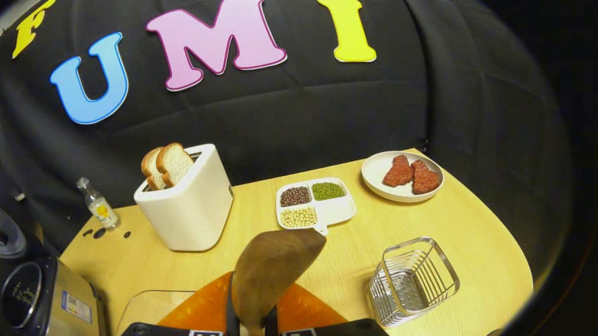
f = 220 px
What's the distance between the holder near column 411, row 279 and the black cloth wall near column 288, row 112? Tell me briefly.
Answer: Roughly 22.9 in.
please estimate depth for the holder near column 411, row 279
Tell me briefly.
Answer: Roughly 9.7 in.
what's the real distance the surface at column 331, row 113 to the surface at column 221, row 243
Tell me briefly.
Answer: Just about 21.4 in.
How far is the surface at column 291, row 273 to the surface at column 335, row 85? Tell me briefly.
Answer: 26.7 in or so.
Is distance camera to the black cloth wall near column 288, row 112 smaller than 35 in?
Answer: yes
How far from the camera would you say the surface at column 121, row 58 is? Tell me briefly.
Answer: Somewhere near 16.4 in.
